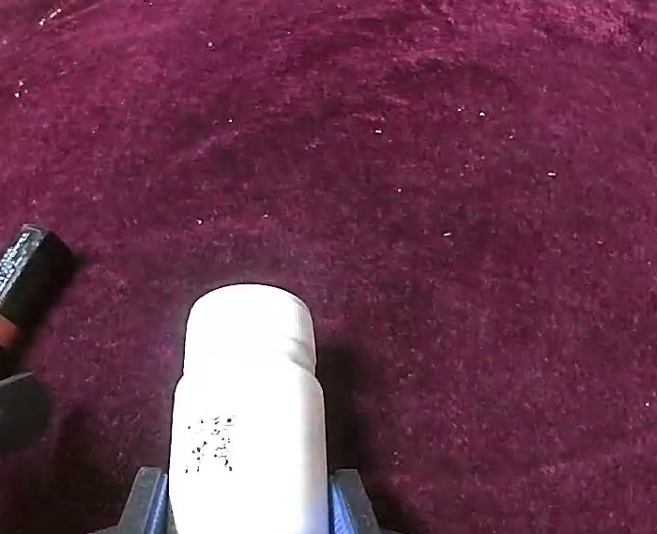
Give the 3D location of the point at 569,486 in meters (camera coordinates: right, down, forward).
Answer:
(0.054, 0.046, 0.113)

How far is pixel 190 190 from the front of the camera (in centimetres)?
19.6

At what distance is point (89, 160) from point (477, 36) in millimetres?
164

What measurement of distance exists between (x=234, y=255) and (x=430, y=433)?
0.264ft

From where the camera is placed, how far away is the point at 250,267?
0.555 feet

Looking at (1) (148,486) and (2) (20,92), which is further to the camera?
(2) (20,92)

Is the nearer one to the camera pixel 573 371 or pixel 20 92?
pixel 573 371

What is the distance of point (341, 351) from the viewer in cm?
14.6

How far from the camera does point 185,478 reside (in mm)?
103

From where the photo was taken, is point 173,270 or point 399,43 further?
point 399,43

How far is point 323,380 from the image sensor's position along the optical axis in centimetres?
14.3

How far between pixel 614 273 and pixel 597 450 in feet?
0.157

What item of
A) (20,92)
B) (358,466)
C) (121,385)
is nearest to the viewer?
(358,466)

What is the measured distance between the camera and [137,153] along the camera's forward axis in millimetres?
218

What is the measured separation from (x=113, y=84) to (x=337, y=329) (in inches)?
7.25

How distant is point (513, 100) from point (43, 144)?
0.671 ft

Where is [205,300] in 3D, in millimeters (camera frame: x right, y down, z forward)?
(-29, 8, 133)

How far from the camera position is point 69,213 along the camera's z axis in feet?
0.686

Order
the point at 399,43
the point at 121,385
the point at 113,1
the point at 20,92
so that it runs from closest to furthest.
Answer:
the point at 121,385, the point at 399,43, the point at 20,92, the point at 113,1

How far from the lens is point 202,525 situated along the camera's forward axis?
95 mm

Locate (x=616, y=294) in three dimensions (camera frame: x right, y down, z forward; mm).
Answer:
(74, 5, 136)

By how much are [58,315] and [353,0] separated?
0.606ft

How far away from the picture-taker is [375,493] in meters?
0.123
